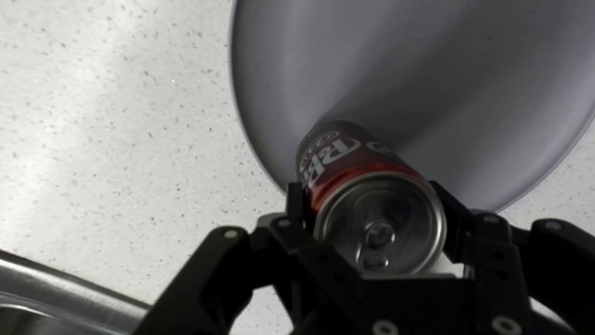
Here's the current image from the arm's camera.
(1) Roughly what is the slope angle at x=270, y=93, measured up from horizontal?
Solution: approx. 15°
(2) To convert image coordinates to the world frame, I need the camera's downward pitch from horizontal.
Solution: approx. 66°
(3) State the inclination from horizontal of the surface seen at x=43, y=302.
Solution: approx. 2°
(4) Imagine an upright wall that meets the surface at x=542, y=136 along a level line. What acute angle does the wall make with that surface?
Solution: approx. 77°
